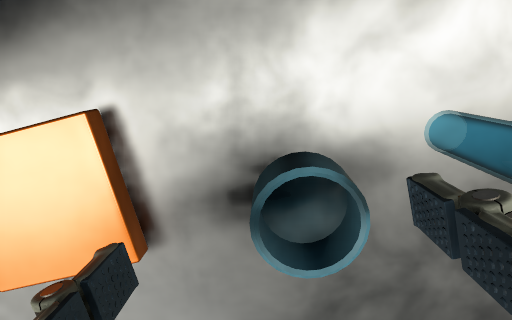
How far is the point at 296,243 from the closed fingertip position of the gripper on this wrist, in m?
0.066

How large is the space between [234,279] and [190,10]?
0.177 m

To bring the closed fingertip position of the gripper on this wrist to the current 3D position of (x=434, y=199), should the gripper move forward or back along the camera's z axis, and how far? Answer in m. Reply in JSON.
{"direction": "back", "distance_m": 0.035}

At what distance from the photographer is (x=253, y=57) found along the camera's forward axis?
20.5 centimetres

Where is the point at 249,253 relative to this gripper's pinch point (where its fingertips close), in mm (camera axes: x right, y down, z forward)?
(-9, 29, 69)

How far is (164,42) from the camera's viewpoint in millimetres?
205

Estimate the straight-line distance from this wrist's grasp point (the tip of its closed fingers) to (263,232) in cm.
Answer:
3.9

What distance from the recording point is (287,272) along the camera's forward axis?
0.194m

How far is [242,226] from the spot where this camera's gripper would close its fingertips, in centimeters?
6.7

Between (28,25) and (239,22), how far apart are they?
12.6 centimetres

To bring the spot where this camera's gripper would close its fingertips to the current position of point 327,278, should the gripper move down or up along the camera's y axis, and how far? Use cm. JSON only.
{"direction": "down", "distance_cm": 4.7}

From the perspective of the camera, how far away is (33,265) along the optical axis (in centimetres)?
22.3

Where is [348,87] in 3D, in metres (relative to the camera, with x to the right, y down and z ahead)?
(0.056, -0.044, 0.208)

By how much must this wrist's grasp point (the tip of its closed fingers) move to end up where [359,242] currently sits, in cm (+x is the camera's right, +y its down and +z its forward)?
(5.2, 1.0, 2.2)

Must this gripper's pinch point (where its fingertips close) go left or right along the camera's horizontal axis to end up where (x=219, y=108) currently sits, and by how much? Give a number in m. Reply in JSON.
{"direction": "left", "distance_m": 0.027}

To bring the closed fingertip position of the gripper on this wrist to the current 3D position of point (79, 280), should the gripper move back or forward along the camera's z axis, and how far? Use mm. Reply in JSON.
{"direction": "back", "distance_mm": 27}

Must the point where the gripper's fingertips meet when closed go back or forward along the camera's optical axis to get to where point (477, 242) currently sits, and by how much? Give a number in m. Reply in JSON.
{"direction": "back", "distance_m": 0.058}

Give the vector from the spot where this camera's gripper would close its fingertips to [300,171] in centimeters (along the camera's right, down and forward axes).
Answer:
(1.9, -2.9, 1.4)

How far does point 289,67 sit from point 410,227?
131 mm

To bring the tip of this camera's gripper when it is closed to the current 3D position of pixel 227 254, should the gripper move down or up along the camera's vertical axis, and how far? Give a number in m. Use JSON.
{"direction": "down", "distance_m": 0.030}
